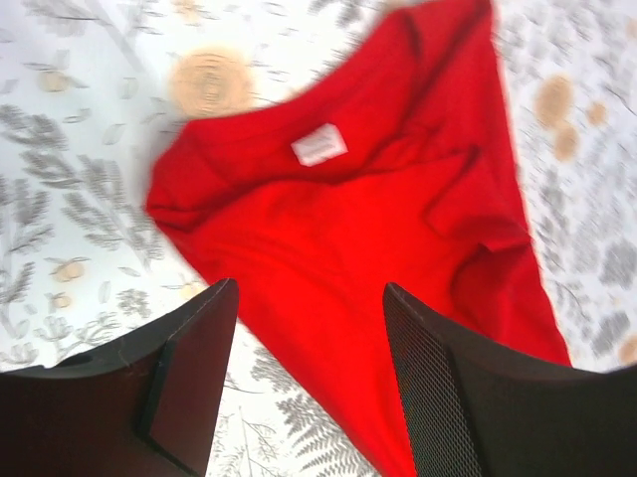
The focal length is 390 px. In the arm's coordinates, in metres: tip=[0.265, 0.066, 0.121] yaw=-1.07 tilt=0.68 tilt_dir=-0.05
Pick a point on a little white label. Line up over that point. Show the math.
Little white label: at (323, 144)
Spot straight below the gripper: (248, 227)
Offset right in the image ≈ 0.045 m
Offset up in the image ≈ 0.047 m
Image right, in the arm's axes = (cos(yaw), sin(yaw)) = (cos(-1.07), sin(-1.07)) = (0.480, -0.877)
Image up, in the arm's axes = (-sin(yaw), cos(yaw)) = (0.877, 0.480)
Move = offset right × image right + offset up × image up = 0.045 × (0.480, -0.877) + 0.047 × (0.877, 0.480) = (0.063, -0.017) m
Goal = tip + move = (0.265, 0.066) + (0.063, -0.017) = (0.328, 0.049) m
Length of the move = √(0.063² + (-0.017)²) = 0.065 m
Lined up to begin with (within 0.02 m)? 0.065 ≥ 0.02, so no
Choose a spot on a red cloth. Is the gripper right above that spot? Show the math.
Red cloth: at (416, 209)
Spot straight below the gripper: (248, 227)
Offset right in the image ≈ 0.123 m
Offset up in the image ≈ 0.000 m
Image right, in the arm's axes = (cos(yaw), sin(yaw)) = (cos(-1.07), sin(-1.07)) = (0.480, -0.877)
Image up, in the arm's axes = (-sin(yaw), cos(yaw)) = (0.877, 0.480)
Move = offset right × image right + offset up × image up = 0.123 × (0.480, -0.877) + 0.000 × (0.877, 0.480) = (0.059, -0.108) m
Goal = tip + move = (0.265, 0.066) + (0.059, -0.108) = (0.324, -0.042) m
Length of the move = √(0.059² + (-0.108)²) = 0.123 m
Lined up (within 0.02 m)? 0.123 ≥ 0.02, so no
